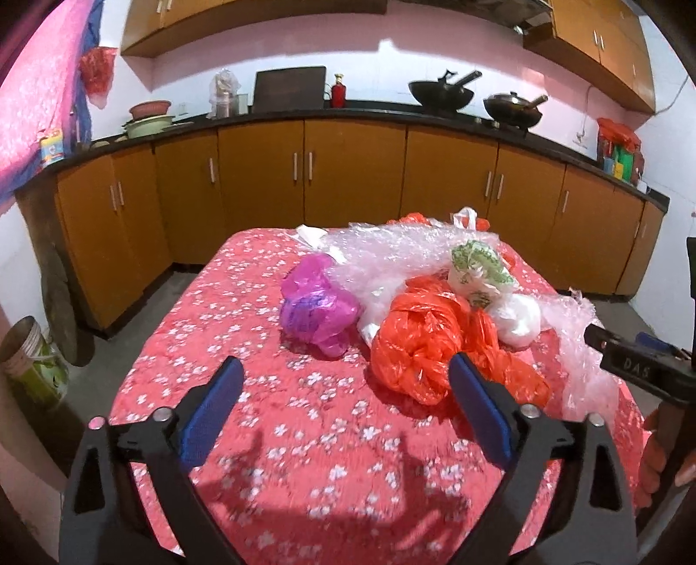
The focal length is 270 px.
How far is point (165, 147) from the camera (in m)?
0.91
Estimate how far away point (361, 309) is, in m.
0.22
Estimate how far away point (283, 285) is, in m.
0.31
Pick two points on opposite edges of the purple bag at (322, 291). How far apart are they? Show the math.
True size ≈ 7.6 cm
Opposite edges: (303, 344), (334, 261)
Size in the image = √((334 - 303)² + (344 - 261)²) = 89 px
